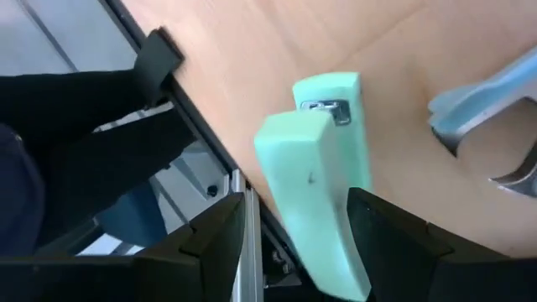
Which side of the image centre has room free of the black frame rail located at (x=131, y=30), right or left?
right

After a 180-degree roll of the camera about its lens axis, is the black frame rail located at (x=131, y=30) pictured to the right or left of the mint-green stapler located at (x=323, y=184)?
right

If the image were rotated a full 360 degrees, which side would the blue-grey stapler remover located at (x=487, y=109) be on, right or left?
right

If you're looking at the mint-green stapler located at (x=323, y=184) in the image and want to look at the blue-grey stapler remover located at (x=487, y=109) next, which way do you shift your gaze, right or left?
right

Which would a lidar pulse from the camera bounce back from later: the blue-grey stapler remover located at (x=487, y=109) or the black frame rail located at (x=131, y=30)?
the black frame rail

